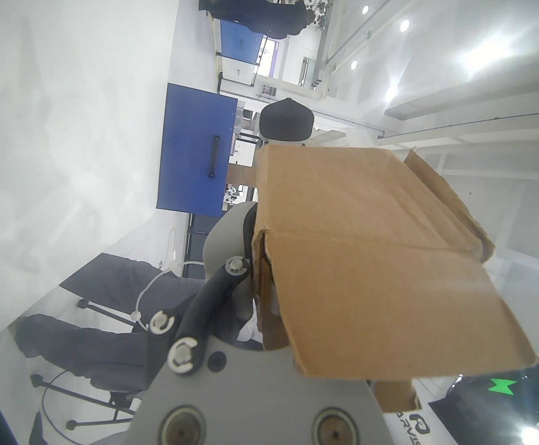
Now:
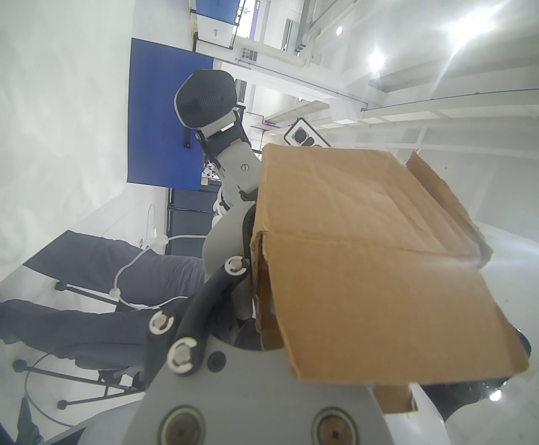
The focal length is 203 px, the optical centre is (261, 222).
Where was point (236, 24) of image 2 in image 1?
[257, 64]
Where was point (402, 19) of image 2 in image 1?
[415, 51]
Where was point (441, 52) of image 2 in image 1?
[456, 79]
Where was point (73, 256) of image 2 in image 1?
[100, 275]
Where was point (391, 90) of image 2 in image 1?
[408, 118]
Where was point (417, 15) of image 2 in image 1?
[430, 47]
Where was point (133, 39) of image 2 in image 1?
[169, 84]
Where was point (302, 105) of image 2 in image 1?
[318, 134]
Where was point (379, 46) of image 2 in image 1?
[393, 78]
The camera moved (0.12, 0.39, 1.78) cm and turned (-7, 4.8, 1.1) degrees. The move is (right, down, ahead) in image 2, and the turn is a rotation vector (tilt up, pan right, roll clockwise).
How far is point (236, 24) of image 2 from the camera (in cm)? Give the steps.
Same point in image 1: (257, 64)
Lens distortion: too large to triangulate
Estimated depth ≈ 433.8 cm
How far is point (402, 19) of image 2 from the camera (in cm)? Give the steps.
Same point in image 1: (415, 51)
Lens distortion: too large to triangulate
Estimated depth ≈ 373.4 cm
